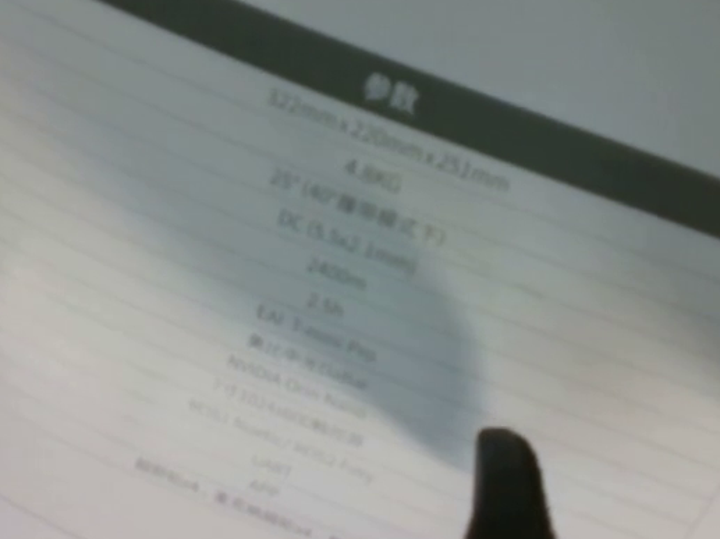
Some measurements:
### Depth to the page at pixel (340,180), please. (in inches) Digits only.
4.7

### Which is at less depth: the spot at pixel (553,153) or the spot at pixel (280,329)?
spot at pixel (553,153)

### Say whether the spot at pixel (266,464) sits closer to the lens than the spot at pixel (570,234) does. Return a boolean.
False

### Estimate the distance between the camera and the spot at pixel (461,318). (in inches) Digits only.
4.8

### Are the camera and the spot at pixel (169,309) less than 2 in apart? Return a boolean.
False

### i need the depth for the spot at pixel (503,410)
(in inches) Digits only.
5.0

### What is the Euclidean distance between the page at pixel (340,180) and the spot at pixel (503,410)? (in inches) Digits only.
1.7

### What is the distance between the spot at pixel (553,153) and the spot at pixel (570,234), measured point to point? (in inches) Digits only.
0.4

